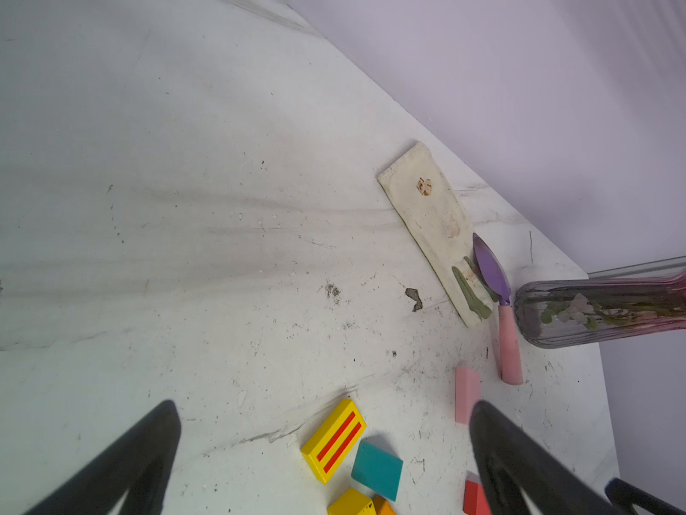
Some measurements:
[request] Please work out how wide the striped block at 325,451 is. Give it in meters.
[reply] Around 0.03 m across.
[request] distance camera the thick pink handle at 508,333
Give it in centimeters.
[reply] Estimated at 41 cm.
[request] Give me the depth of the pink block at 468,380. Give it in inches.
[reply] 14 in or so.
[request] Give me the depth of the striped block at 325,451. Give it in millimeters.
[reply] Approximately 239 mm.
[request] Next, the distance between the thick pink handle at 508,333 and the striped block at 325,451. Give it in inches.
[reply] About 12 in apart.
